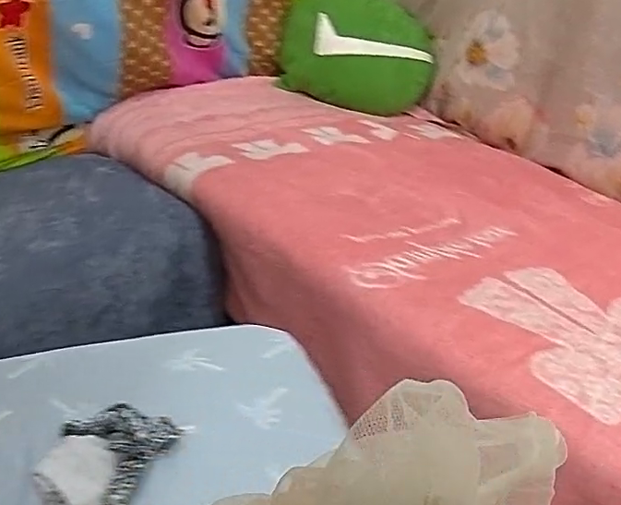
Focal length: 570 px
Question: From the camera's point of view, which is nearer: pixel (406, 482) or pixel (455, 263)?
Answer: pixel (406, 482)

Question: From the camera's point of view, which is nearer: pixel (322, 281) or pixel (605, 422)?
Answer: pixel (605, 422)

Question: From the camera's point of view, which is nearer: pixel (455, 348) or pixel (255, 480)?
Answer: pixel (255, 480)

